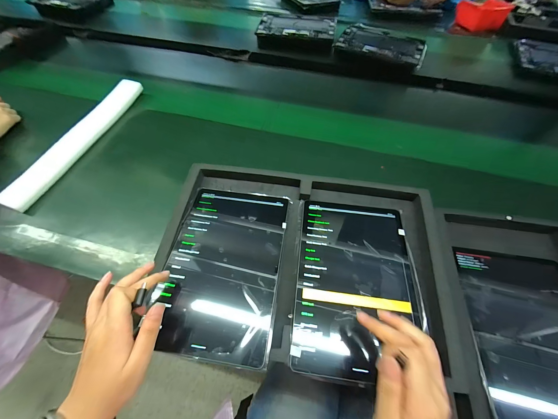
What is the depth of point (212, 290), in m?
0.347
